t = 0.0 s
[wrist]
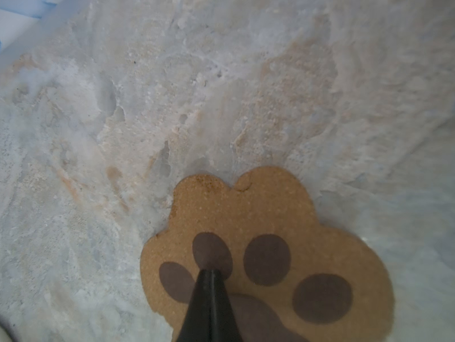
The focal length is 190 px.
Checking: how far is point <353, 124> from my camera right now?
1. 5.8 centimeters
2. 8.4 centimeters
2
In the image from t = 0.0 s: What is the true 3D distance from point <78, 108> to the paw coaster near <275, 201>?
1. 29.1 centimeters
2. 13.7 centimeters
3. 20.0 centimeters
2
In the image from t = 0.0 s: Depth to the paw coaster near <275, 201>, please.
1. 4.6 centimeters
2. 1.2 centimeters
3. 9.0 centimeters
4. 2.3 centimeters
3
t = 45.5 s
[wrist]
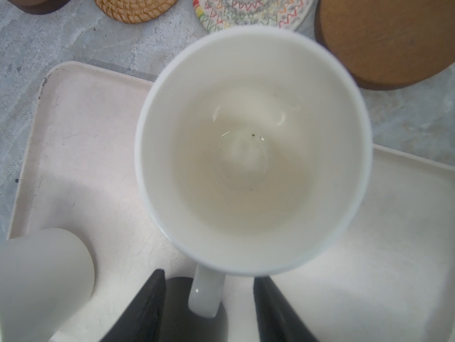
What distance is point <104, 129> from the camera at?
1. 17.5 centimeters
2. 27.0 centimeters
1
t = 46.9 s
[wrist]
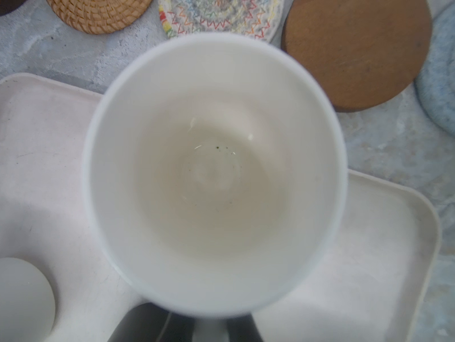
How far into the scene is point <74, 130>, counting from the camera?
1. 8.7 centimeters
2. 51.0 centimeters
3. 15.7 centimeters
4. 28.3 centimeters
3
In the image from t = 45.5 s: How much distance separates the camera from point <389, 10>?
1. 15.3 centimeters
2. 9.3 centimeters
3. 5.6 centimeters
1
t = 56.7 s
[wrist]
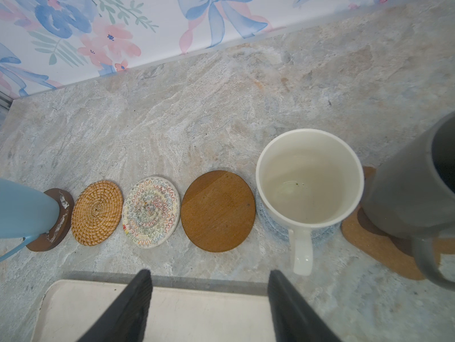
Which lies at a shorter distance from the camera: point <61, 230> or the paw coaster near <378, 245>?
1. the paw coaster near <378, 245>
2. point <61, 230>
1
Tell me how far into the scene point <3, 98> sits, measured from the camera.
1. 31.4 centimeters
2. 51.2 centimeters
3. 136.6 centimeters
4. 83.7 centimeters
2
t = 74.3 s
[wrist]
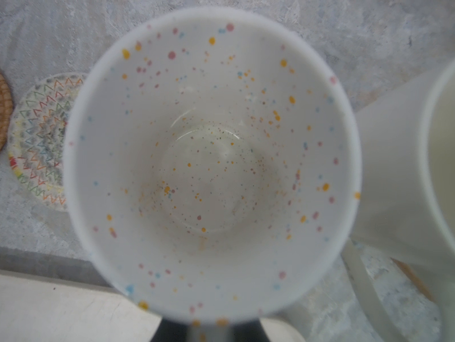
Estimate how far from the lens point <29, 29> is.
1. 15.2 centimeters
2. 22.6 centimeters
1
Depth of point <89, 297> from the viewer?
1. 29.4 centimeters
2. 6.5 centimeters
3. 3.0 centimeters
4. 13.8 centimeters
4
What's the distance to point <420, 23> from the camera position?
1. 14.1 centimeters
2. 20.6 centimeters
2
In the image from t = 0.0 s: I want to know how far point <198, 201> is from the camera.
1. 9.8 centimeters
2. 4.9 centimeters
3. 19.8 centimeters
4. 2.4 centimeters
1
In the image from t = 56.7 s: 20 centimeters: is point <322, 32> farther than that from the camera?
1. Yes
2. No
1
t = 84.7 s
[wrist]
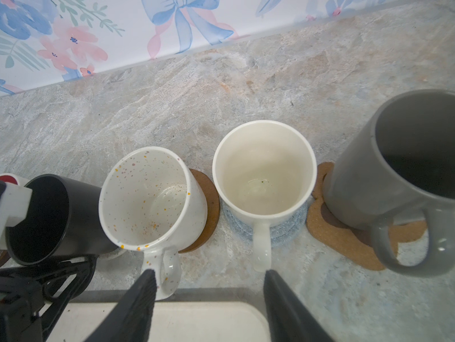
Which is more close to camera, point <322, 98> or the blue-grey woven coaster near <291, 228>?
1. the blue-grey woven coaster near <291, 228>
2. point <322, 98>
1
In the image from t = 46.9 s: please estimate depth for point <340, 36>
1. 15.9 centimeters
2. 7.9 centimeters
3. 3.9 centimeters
1
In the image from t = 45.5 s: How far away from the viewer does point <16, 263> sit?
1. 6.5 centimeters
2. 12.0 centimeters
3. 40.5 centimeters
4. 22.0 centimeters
2
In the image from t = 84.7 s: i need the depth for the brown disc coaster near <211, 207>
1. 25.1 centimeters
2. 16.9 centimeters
1
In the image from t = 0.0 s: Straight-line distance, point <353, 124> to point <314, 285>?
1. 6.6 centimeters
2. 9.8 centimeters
1
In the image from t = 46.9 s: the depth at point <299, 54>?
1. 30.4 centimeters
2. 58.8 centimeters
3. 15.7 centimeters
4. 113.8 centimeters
3
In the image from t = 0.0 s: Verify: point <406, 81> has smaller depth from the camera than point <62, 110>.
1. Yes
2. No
1
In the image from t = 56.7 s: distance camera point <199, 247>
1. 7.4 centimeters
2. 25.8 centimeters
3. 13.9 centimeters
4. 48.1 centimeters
2
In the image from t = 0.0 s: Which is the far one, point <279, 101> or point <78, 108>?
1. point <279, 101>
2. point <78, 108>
2
